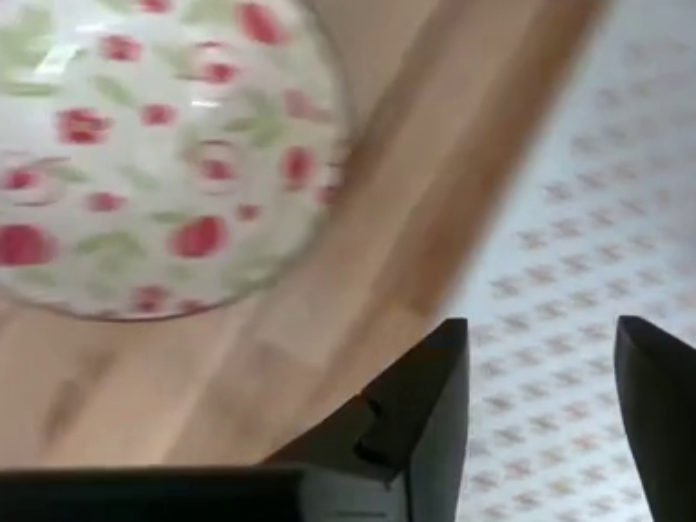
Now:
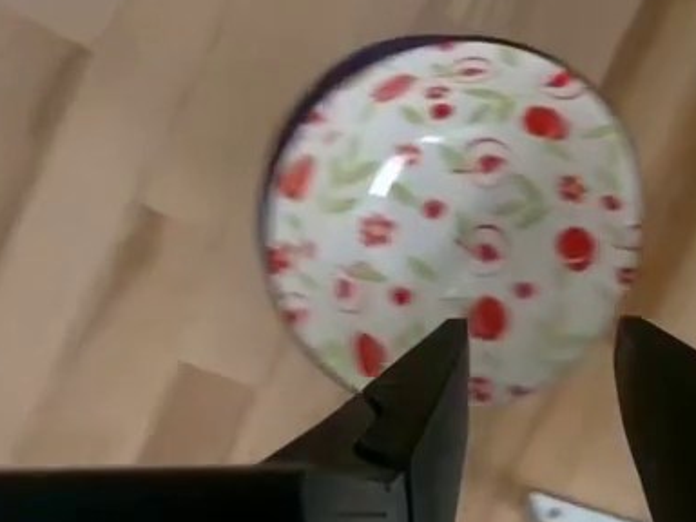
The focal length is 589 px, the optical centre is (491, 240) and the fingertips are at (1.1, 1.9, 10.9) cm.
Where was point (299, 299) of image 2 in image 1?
out of view
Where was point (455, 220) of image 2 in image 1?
[184, 131]
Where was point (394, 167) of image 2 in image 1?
[101, 58]
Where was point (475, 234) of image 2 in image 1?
[205, 149]
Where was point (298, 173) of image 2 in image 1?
out of view
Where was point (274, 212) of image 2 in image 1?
out of view
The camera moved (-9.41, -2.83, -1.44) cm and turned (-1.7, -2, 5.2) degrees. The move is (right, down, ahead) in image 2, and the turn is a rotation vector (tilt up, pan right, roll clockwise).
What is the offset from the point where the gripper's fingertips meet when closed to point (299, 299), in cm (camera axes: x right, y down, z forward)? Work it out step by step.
Match in image 1: out of view, so can't triangulate
Estimated depth ≈ 17.4 cm
Right of the camera = (x − centre x) × depth ÷ focal length = (299 − 491) × 17.4 ÷ 589 = -5.7 cm
Down from the camera = (y − centre y) × depth ÷ focal length = (299 − 240) × 17.4 ÷ 589 = 1.7 cm
Offset = (right, down, depth) − fingertips = (-5.7, 1.7, 17.4) − (1.1, 1.9, 10.9) = (-6.8, -0.2, 6.5) cm
Between the fingers? no
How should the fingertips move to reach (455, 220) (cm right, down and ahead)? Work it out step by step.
Match in image 1: (184, 131)
Lens distortion: small
Corrected for the turn = (184, 131) rotated by (1.7, 2, -5.2) degrees = (199, 142)
Parallax in x = 199 − 455 = -256 px
Pixels from centre = 199 − 491 = -292 px
Depth = (focal length × move right − pixels from centre × move ahead) ÷ parallax = (589 × (-9.41) − (-292) × (-1.44)) ÷ (-256) = (-5542.49 − 420.48) ÷ (-256) = -5962.97 ÷ (-256) = 23.3 cm
Right of the camera = (x − centre x) × depth ÷ focal length = (455 − 491) × 23.3 ÷ 589 = -1.4 cm
Down from the camera = (y − centre y) × depth ÷ focal length = (220 − 240) × 23.3 ÷ 589 = -0.8 cm
Offset = (right, down, depth) − fingertips = (-1.4, -0.8, 23.3) − (1.1, 1.9, 10.9) = (-2.5, -2.7, 12.4) cm
Between the fingers? no
